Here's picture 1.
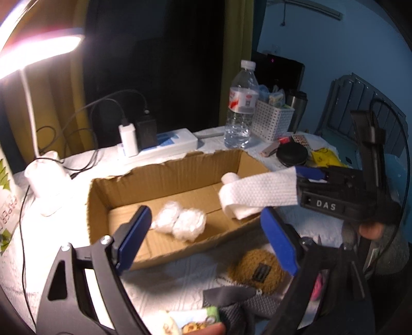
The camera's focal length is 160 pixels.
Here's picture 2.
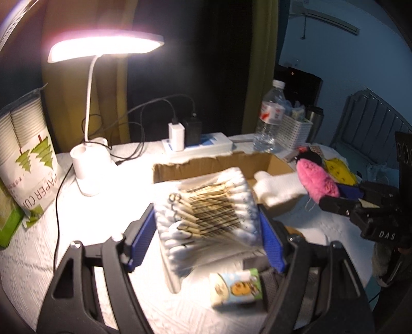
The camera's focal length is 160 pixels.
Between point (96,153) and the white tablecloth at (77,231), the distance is 0.16m.
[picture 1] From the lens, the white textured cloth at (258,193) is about 0.20m away.
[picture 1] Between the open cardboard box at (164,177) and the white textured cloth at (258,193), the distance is 0.14m.
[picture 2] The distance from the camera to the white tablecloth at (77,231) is 0.18m.
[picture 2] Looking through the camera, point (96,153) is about 0.27m away.
